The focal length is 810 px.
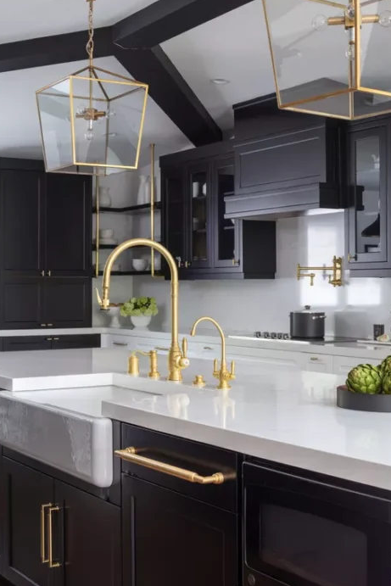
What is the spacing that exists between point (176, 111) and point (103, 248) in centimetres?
241

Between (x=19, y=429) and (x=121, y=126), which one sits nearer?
(x=19, y=429)

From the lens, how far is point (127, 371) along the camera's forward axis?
129 inches

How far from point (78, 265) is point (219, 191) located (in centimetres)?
191

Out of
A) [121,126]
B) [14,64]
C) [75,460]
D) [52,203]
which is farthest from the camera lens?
[52,203]

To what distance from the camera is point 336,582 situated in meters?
1.69

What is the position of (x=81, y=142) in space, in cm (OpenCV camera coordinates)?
(-50, -66, 356)

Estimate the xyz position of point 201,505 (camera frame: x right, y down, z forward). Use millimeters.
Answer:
(16, 557, 2111)

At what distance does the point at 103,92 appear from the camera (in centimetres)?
350

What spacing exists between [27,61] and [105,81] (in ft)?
4.81

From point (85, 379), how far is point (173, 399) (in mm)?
738

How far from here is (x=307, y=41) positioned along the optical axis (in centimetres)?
203

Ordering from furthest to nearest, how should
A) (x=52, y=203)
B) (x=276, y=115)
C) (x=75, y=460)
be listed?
(x=52, y=203) > (x=276, y=115) > (x=75, y=460)

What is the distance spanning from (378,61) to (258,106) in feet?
12.9

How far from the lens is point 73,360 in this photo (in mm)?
3811

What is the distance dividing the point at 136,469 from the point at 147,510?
122 millimetres

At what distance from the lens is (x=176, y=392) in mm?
2834

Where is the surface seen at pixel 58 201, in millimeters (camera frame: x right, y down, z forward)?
(-1301, -866, 7659)

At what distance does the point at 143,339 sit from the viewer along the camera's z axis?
710 centimetres

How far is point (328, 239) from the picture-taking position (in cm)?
600

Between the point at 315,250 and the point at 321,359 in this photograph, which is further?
the point at 315,250

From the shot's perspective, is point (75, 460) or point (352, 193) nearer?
point (75, 460)

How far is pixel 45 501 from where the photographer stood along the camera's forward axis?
2.91m
